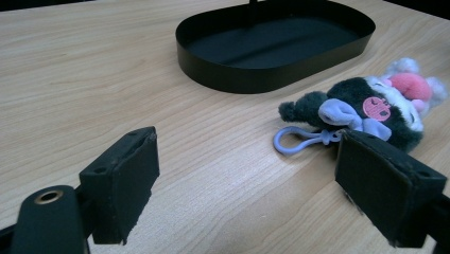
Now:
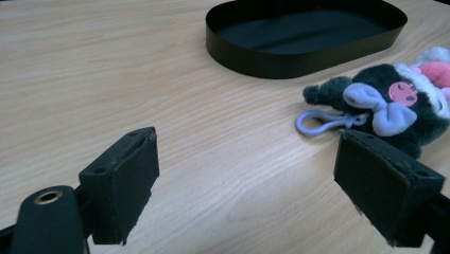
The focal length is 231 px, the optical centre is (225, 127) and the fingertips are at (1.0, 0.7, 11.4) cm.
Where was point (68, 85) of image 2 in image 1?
[25, 113]
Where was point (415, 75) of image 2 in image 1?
[387, 89]
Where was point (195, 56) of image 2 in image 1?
[167, 73]
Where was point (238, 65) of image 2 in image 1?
[211, 81]
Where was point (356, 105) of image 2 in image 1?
[331, 122]
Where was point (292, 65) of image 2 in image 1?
[266, 78]
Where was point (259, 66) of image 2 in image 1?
[233, 81]
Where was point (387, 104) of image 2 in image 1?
[362, 121]
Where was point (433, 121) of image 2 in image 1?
[406, 135]
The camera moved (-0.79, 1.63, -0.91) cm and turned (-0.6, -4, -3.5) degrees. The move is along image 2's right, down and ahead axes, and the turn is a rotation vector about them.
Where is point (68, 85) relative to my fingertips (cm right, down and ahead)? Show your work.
Same point in image 1: (25, 113)
Lens distortion: small
With the camera's turn undone = (25, 113) rotated by (0.6, 4, 3.5) degrees = (53, 100)
Shift in x = 53 - 68 = -15 px
Pixels from centre = 53 - 225 = -172 px
Depth = (focal length * move right - pixels from centre * move ahead) / shift = (231 * (-0.79) - (-172) * (-0.91)) / (-15) = (-182.49 - 156.52) / (-15) = -339.01 / (-15) = 22.6 cm
Right of the camera ~ -15.5 cm
Down from the camera ~ -4.2 cm
From the fingertips = (right, down, depth) - fingertips = (-15.5, -4.2, 22.6) - (1.0, 0.7, 11.4) = (-16.5, -4.9, 11.2) cm
Between the fingers? no
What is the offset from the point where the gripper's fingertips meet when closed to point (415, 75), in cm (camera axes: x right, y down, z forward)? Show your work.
Same point in image 1: (387, 89)
Lens distortion: small
With the camera's turn undone = (387, 89) rotated by (0.6, 4, 3.5) degrees = (415, 95)
Shift in y = 95 - 75 = 20 px
Pixels from centre = 95 - 127 = -32 px
Depth = (focal length * move down - pixels from centre * move ahead) / shift = (231 * 1.63 - (-32) * (-0.91)) / 20 = (376.53 - 29.12) / 20 = 347.41 / 20 = 17.4 cm
Right of the camera ~ 14.5 cm
Down from the camera ~ -3.9 cm
From the fingertips = (right, down, depth) - fingertips = (14.5, -3.9, 17.4) - (1.0, 0.7, 11.4) = (13.5, -4.6, 6.0) cm
Between the fingers? no
